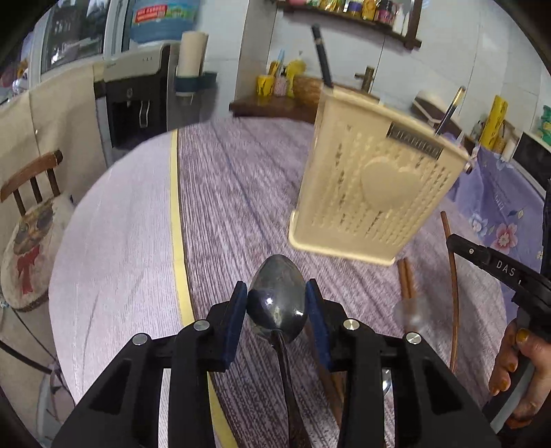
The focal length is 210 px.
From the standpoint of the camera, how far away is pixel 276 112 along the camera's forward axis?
2.264 feet

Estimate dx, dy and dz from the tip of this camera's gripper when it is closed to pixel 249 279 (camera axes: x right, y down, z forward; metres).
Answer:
(-0.023, 0.008, 0.054)

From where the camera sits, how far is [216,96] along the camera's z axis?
73.0cm

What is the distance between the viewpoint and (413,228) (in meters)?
0.18

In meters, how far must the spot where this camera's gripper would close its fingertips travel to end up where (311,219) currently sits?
0.08

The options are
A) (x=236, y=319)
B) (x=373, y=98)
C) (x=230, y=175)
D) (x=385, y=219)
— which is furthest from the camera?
(x=373, y=98)

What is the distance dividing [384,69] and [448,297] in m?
1.16

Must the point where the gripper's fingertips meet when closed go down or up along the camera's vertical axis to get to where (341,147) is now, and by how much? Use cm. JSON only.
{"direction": "up", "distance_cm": 9.5}

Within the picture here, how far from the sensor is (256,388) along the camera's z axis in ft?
0.39

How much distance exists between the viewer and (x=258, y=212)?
24.9 cm

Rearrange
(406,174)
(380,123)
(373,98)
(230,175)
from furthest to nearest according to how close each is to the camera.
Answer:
(373,98)
(230,175)
(406,174)
(380,123)

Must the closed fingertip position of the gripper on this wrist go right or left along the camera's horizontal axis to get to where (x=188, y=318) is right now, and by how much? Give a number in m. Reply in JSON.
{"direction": "left", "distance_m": 0.069}

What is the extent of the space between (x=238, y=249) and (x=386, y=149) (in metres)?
0.16

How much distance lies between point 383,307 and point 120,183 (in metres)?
0.38

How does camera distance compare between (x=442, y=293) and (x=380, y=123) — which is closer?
(x=380, y=123)

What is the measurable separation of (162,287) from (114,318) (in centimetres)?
5.5

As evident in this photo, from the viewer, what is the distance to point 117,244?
0.18 m

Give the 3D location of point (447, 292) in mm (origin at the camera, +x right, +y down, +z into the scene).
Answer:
(228, 82, 205)

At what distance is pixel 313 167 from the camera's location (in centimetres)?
15.8

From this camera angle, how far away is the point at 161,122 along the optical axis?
1.899 ft

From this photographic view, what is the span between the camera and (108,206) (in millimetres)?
212

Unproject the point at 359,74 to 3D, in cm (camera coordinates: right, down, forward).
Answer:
(39.8, -75.2, 75.2)

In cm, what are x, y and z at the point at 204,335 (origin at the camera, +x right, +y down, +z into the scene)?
(-2.8, 4.1, 7.3)

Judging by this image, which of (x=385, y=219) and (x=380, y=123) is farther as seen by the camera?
(x=385, y=219)

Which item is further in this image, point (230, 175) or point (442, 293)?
point (230, 175)

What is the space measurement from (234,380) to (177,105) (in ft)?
2.65

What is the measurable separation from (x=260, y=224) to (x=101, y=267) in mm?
182
